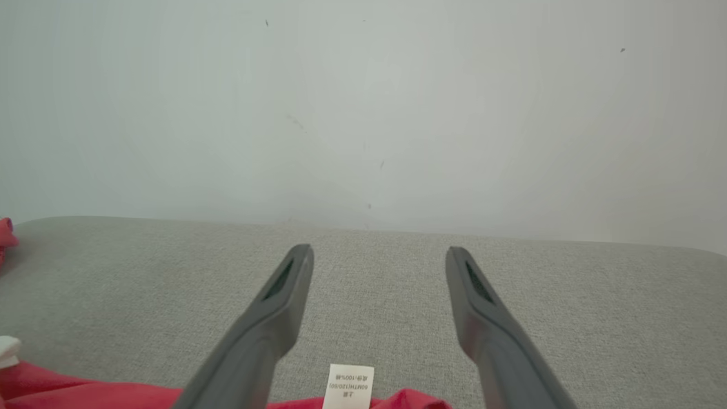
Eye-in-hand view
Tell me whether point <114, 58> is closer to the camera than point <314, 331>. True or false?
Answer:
false
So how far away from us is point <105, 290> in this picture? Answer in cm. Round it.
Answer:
34
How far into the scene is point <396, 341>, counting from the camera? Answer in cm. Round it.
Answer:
26
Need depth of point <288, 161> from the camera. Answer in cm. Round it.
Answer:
68
